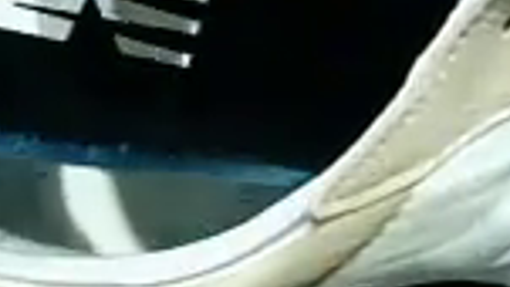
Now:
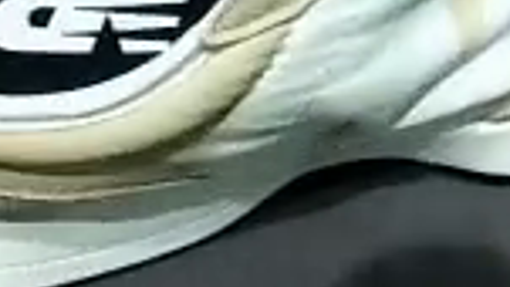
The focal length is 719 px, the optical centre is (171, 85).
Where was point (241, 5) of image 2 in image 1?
[362, 172]
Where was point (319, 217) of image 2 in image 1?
out of view
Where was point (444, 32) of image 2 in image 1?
out of view
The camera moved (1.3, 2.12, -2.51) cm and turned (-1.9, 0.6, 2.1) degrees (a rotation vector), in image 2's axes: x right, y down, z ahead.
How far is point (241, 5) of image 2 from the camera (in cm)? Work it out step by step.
In image 1: (362, 172)
Lens distortion: small
With the camera's turn undone = (362, 172) rotated by (1.9, -0.6, -2.1) degrees = (356, 141)
Shift in y = 141 - 5 = 136 px
Pixels from centre = 141 - 85 = 56 px
Depth = (focal length * move down - pixels from centre * move ahead) / shift = (719 * 2.12 - 56 * (-2.51)) / 136 = (1524.28 - (-140.56)) / 136 = 1664.84 / 136 = 12.2 cm
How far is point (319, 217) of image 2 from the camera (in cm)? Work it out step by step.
In image 1: out of view, so can't triangulate
Depth ~ 19.8 cm
